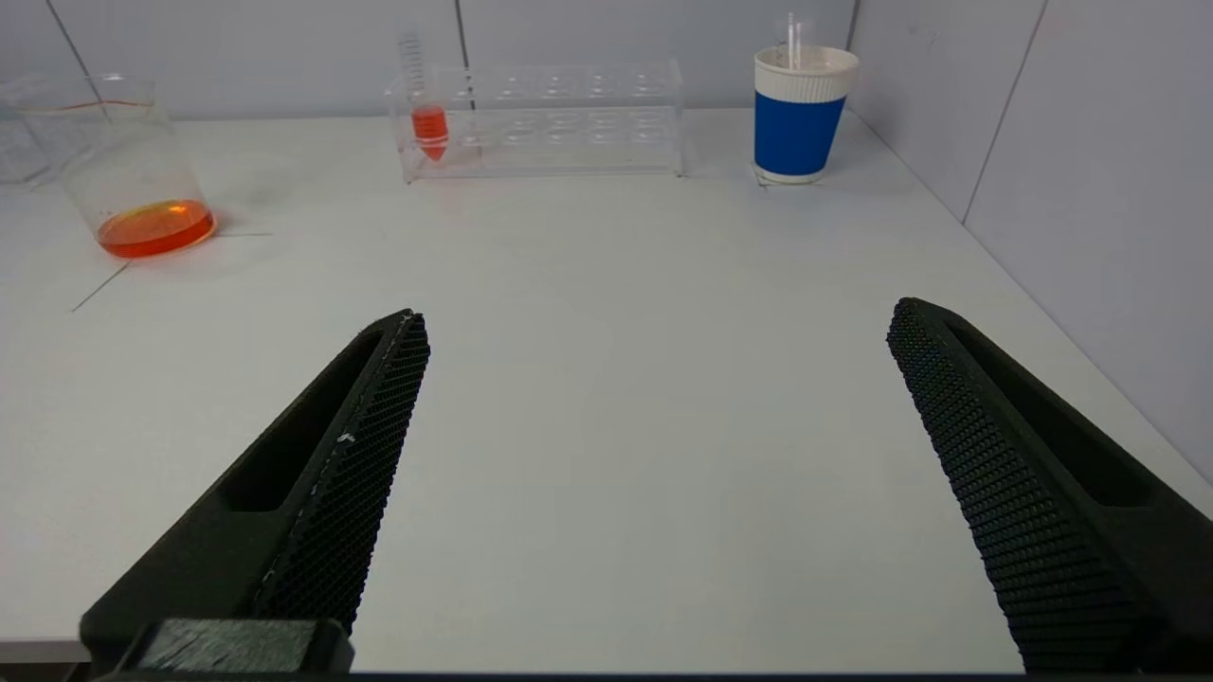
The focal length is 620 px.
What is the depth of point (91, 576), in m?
0.238
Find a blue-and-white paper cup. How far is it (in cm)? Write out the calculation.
Position in the image: (798, 93)
Edges: (806, 46), (806, 182)
Size in pixels = 182 - 46 = 136 px
Real size ≈ 10.8 cm
Distance = focal length × real size / size in pixels = 620 × 10.8 / 136 = 49.2 cm
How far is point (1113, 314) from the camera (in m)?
0.317
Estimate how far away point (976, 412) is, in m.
0.094
